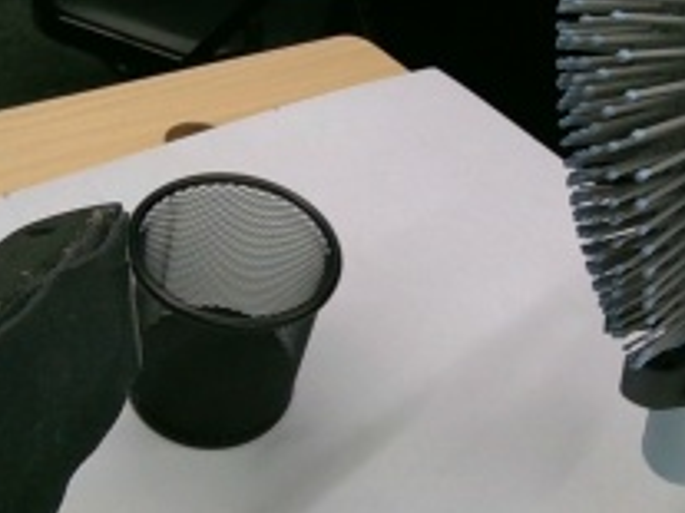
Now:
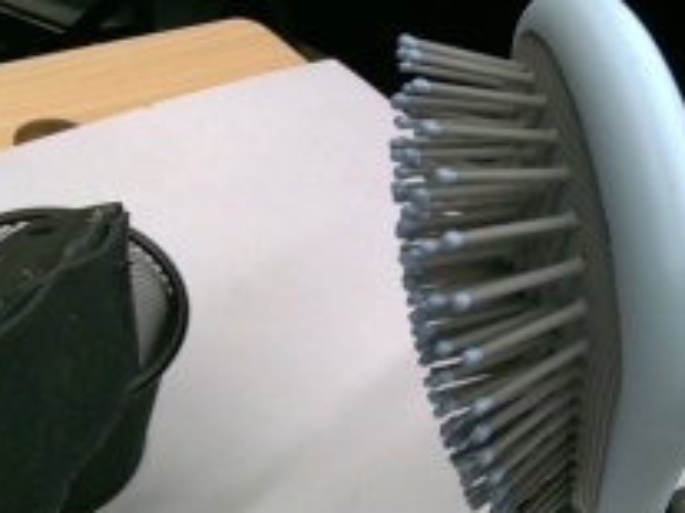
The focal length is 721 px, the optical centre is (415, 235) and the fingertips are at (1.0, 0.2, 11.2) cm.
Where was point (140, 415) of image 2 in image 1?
[290, 355]
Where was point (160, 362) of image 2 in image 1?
[313, 304]
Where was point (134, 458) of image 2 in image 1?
[285, 394]
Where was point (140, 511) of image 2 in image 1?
[290, 441]
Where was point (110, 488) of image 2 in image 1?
[268, 418]
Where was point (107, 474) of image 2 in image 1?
[260, 408]
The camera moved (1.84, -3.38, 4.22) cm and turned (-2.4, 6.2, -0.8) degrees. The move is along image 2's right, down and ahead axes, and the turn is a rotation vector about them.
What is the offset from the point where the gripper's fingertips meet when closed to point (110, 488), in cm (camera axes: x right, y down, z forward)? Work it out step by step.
Same point in image 1: (268, 418)
Lens distortion: small
With the camera's turn undone = (268, 418) rotated by (2.4, -6.2, 0.8) degrees = (184, 388)
Parallax in y = 388 - 488 = -100 px
Pixels from centre = 388 - 235 = 153 px
Depth = (focal length · move down - pixels from centre · move ahead) / parallax = (721 · (-3.38) - 153 · 4.22) / (-100) = (-2436.98 - 645.66) / (-100) = -3082.64 / (-100) = 30.8 cm
Right of the camera = (x - centre x) · depth / focal length = (110 - 415) · 30.8 / 721 = -13.0 cm
Down from the camera = (y - centre y) · depth / focal length = (488 - 235) · 30.8 / 721 = 10.8 cm
Offset = (right, down, depth) - fingertips = (-13.0, 10.8, 30.8) - (1.0, 0.2, 11.2) = (-14.0, 10.6, 19.6) cm
If I closed now, would that point be between the fingertips? no
